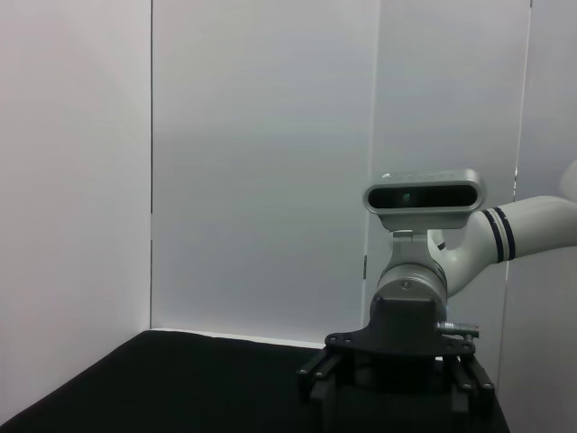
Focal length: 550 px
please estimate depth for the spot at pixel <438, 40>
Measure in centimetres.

around 81.3 cm

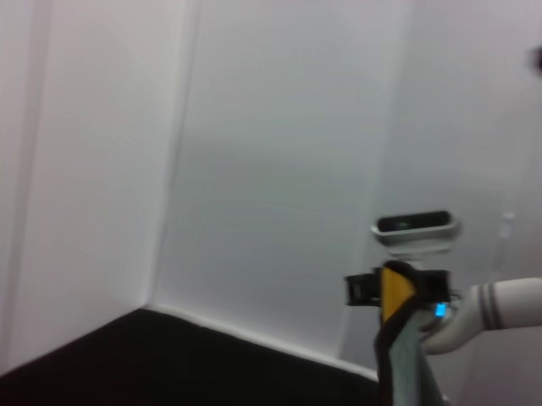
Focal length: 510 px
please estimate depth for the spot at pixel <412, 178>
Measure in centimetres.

around 85.5 cm

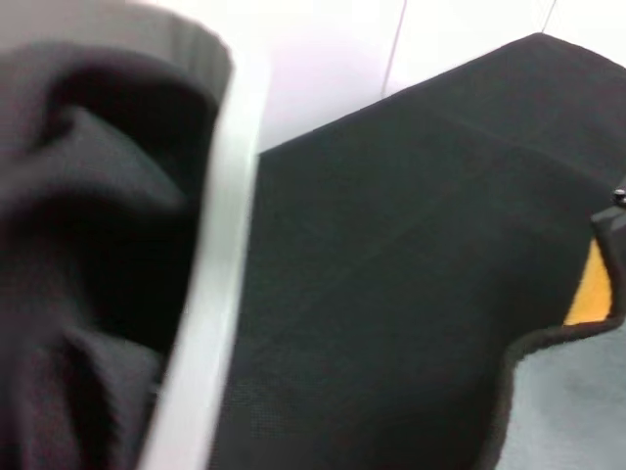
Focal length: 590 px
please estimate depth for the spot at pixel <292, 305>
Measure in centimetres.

around 37.1 cm

